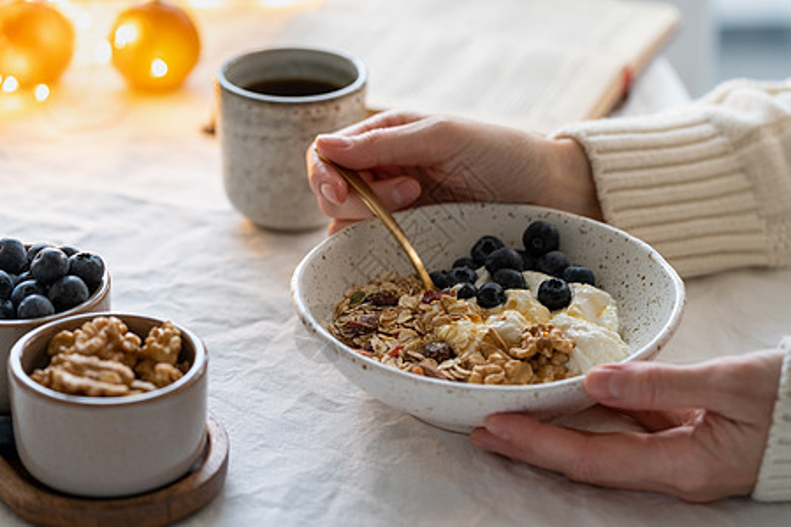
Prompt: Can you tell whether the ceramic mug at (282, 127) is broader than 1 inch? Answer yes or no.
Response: Yes

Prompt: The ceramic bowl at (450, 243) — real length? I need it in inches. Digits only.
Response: 7.4

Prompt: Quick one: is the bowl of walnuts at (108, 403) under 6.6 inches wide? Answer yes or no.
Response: Yes

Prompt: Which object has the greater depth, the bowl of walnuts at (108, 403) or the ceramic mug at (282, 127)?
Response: ceramic mug

